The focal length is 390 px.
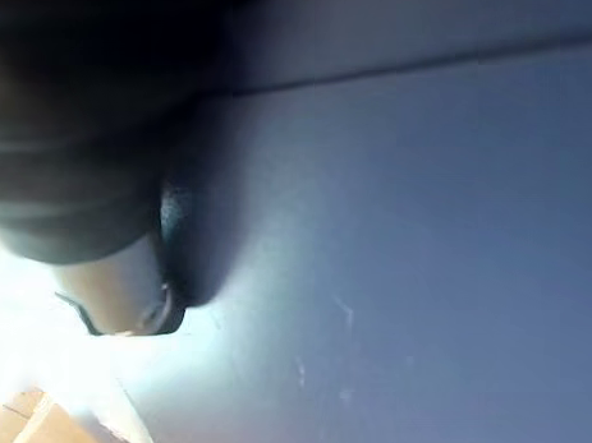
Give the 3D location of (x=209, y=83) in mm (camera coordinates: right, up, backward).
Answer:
(-17, 28, -78)

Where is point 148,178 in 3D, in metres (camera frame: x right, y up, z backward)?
(-0.029, 0.009, -0.078)

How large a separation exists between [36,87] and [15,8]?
0.038 ft

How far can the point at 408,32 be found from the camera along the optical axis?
0.068 metres

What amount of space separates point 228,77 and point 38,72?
3.8 cm

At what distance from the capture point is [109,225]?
0.082m

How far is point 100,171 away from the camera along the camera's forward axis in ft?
0.228

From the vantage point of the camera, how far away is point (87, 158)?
0.067m

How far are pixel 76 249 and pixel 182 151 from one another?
34 millimetres

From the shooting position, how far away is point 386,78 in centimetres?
7.3

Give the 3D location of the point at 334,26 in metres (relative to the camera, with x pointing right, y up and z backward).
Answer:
(0.007, 0.037, -0.073)

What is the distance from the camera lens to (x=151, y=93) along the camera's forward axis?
6.8cm

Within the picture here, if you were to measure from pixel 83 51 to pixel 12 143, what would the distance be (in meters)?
0.018

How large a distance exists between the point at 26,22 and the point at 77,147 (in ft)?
0.064

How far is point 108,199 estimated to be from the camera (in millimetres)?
74

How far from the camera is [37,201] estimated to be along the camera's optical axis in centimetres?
7.0

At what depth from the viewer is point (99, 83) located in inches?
2.53
